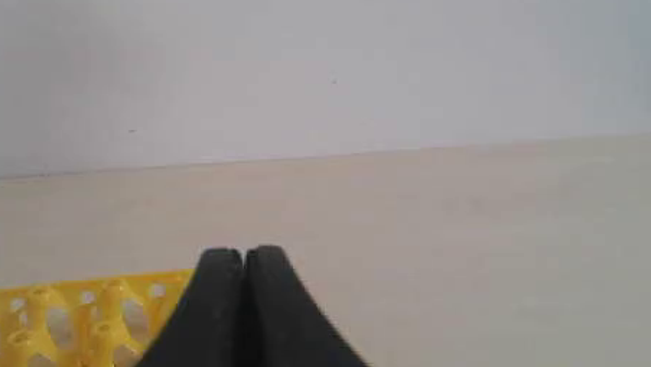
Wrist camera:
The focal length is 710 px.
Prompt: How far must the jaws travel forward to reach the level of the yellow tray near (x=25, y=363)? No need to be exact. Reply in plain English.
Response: Looks like 21 cm.

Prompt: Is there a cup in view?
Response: No, there is no cup in view.

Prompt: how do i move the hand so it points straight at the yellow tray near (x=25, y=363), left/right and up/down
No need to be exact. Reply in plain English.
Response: 11 cm left and 19 cm down should do it.

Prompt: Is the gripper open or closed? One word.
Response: Closed

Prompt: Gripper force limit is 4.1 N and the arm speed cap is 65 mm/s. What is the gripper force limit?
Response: The gripper force limit is 4.1 N.

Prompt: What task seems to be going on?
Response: Possibly reaching toward a yellow rack

